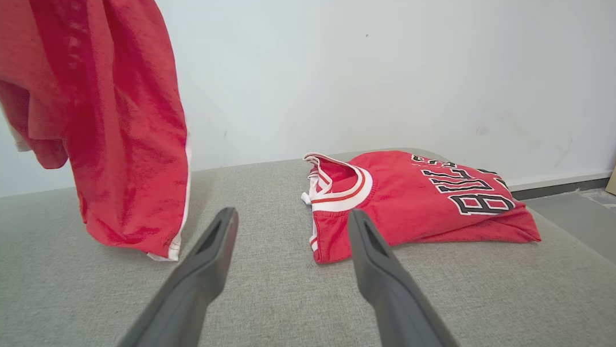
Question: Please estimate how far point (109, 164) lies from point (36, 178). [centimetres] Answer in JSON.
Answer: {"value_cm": 72.4}

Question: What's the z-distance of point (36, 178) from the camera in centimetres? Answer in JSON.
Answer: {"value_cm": 69.8}

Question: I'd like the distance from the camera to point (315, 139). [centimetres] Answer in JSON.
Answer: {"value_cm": 76.9}

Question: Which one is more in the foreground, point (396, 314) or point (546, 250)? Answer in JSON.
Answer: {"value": "point (396, 314)"}

